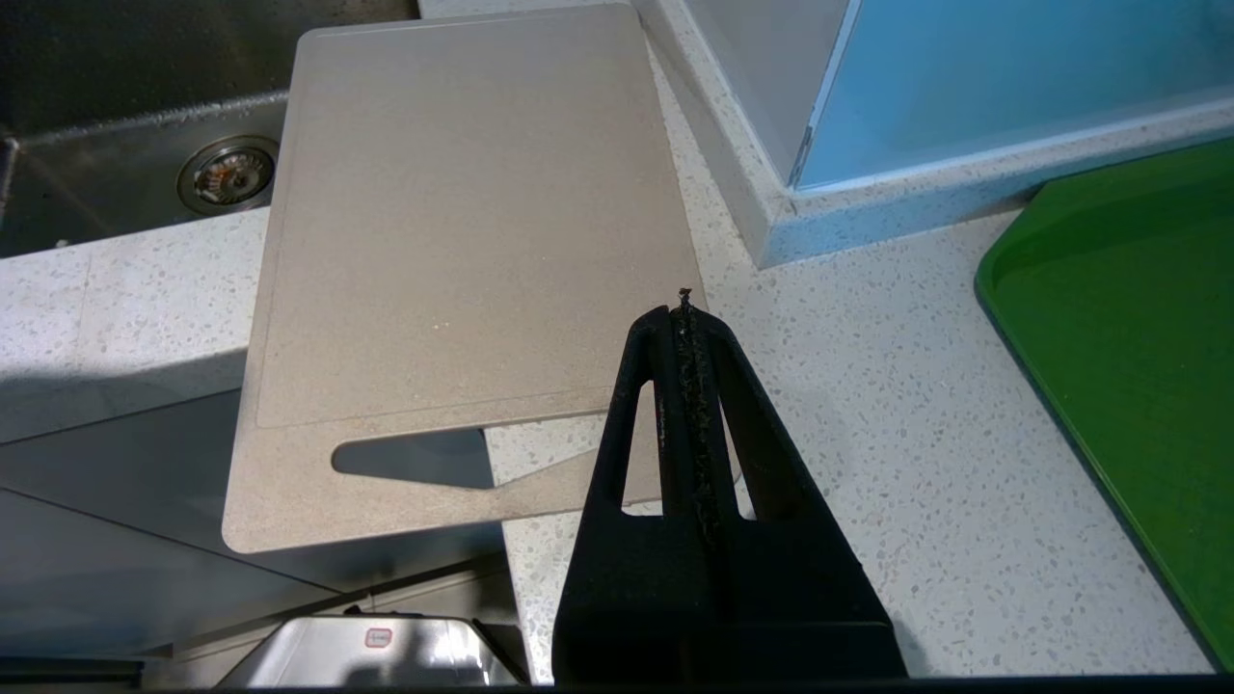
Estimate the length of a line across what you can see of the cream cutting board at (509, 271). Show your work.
Physical size ≈ 25.0 cm
Edge pixels: (258, 292), (694, 256)
Size in pixels = √((694 − 258)² + (292 − 256)²) = 437 px
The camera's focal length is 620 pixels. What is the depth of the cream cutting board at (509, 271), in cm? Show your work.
Depth = focal length × physical size ÷ size in pixels = 620 × 25.0 ÷ 437 = 35.5 cm
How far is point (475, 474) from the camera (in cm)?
30.7
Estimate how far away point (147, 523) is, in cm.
53.0
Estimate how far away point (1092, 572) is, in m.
0.265
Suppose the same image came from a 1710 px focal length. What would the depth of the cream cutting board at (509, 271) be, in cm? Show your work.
Depth = focal length × physical size ÷ size in pixels = 1710 × 25.0 ÷ 437 = 97.8 cm
